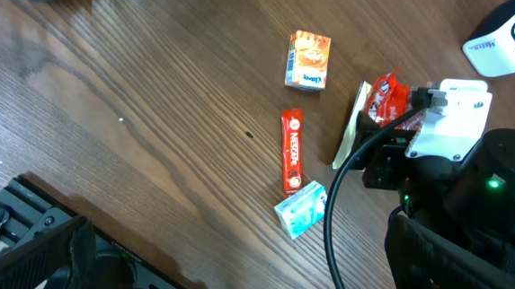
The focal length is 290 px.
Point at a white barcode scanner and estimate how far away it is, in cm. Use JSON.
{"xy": [494, 48], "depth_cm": 47.6}
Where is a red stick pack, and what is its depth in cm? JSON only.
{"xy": [292, 115], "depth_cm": 41.3}
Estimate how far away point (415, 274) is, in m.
0.081
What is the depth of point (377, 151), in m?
0.297
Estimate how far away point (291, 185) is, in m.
0.420
